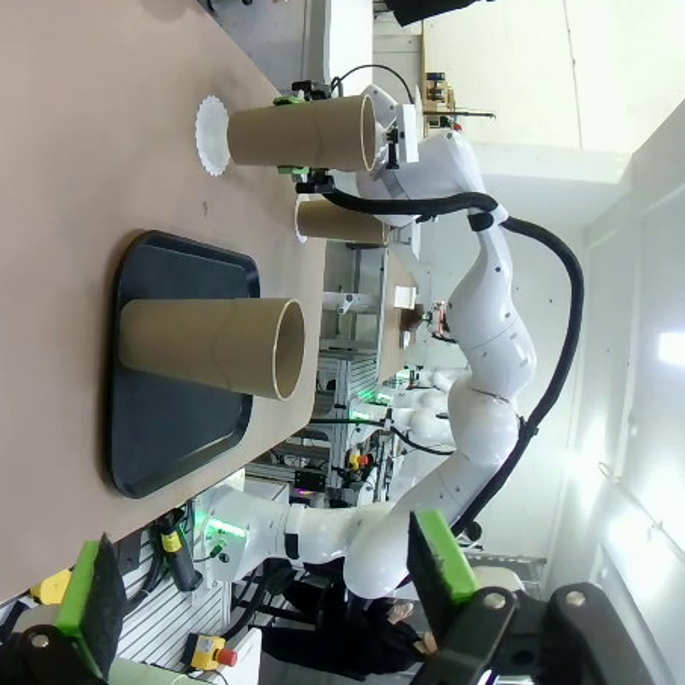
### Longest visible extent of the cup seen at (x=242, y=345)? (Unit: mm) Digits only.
167

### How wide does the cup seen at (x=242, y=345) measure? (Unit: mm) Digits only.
71

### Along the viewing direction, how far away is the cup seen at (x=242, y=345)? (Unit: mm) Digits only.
427

